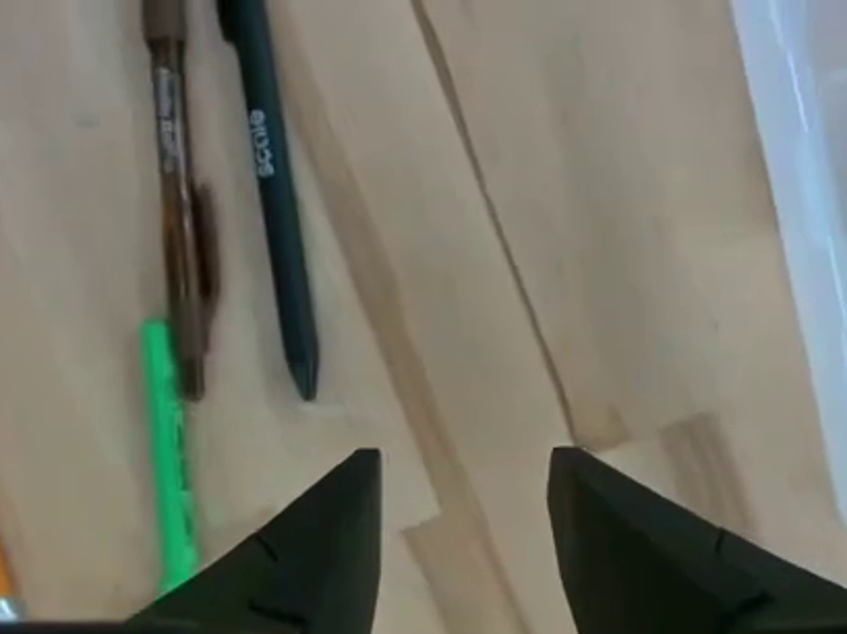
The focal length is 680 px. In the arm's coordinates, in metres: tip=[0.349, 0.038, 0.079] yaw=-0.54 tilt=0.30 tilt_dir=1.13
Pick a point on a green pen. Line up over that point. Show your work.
Green pen: at (179, 545)
Where the gripper would land: (464, 414)
Offset right in the picture ~ -0.081 m
Offset up in the picture ~ -0.037 m
Picture right, in the arm's axes = (cos(yaw), sin(yaw)) = (cos(-0.54), sin(-0.54)) = (0.858, -0.514)
Picture up, in the arm's axes = (-sin(yaw), cos(yaw)) = (0.514, 0.858)
Move = offset right * picture right + offset up * picture up = -0.081 * (0.858, -0.514) + (-0.037) * (0.514, 0.858) = (-0.089, 0.010) m
Goal = tip + move = (0.349, 0.038) + (-0.089, 0.010) = (0.260, 0.048) m
Distance to move = sqrt((-0.089)**2 + 0.010**2) = 0.090 m
Lined up to begin with (within 0.02 m)? 0.090 >= 0.02, so no
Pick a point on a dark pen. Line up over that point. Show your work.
Dark pen: at (288, 249)
Where the gripper would land: (464, 414)
Offset right in the picture ~ -0.049 m
Offset up in the picture ~ 0.046 m
Picture right, in the arm's axes = (cos(yaw), sin(yaw)) = (cos(-0.54), sin(-0.54)) = (0.858, -0.514)
Picture up, in the arm's axes = (-sin(yaw), cos(yaw)) = (0.514, 0.858)
Move = offset right * picture right + offset up * picture up = -0.049 * (0.858, -0.514) + 0.046 * (0.514, 0.858) = (-0.018, 0.065) m
Goal = tip + move = (0.349, 0.038) + (-0.018, 0.065) = (0.331, 0.103) m
Distance to move = sqrt((-0.018)**2 + 0.065**2) = 0.067 m
Lined up to begin with (within 0.02 m)? 0.067 >= 0.02, so no
